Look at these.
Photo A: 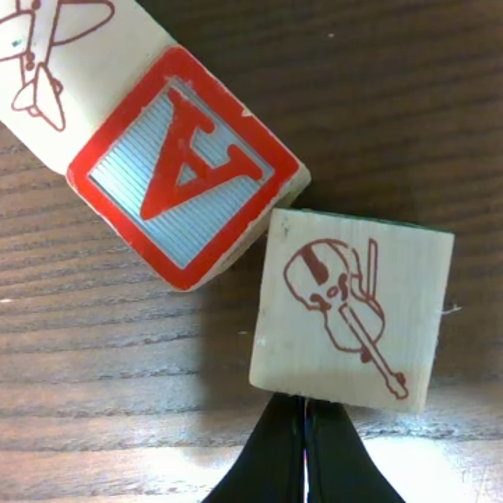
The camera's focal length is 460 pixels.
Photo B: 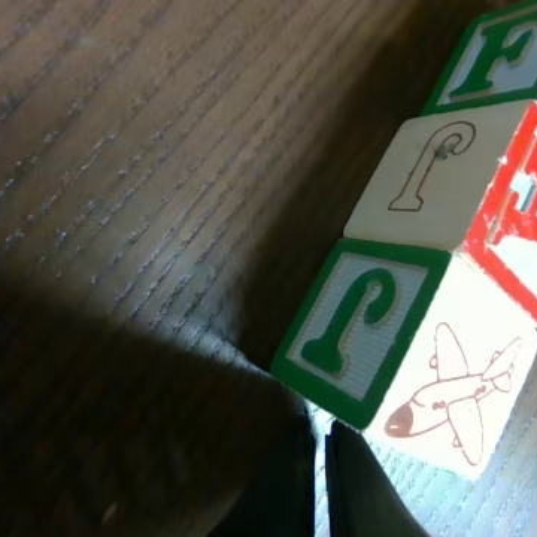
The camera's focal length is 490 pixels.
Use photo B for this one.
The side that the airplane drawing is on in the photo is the right.
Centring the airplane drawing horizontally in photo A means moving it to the right.
